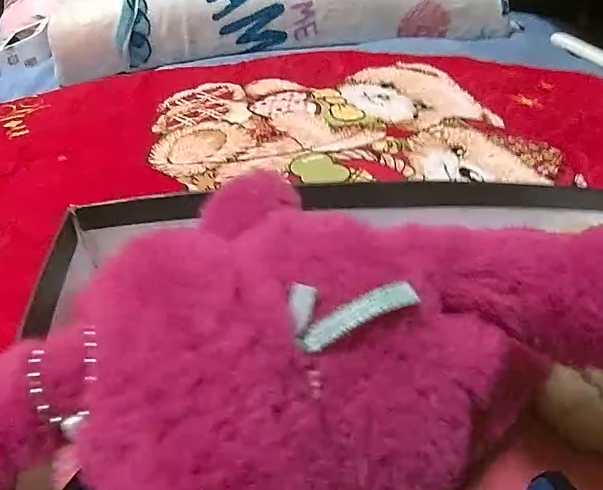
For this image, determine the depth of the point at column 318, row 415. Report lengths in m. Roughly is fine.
0.10 m
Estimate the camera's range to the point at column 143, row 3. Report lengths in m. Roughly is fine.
0.47 m
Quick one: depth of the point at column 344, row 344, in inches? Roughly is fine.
4 in
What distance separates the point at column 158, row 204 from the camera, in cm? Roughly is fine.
22 cm
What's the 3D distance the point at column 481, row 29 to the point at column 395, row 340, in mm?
621 mm
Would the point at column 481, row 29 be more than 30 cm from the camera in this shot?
yes
